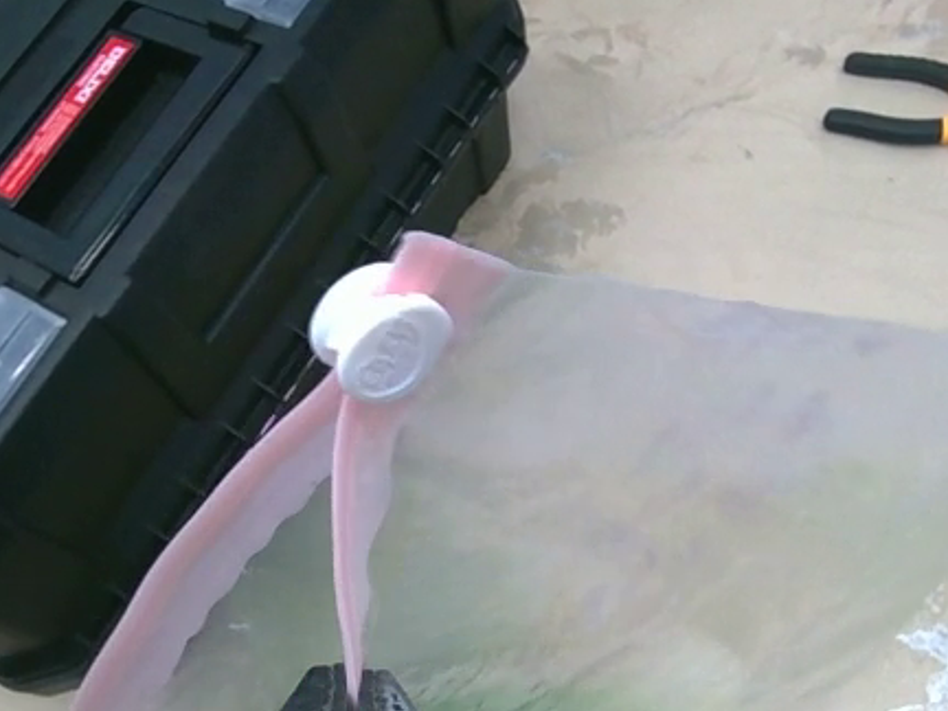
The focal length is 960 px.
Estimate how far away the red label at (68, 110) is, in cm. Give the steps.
Actual span ≈ 8.9 cm
Edges: (0, 196), (127, 36)
Span in pixels = √((127 - 0)² + (196 - 36)²) = 204 px
Distance from the camera = focal length × actual span / span in pixels = 960 × 8.9 / 204 = 41.9 cm
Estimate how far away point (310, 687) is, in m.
0.126
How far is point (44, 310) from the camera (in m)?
0.363
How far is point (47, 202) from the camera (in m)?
0.399
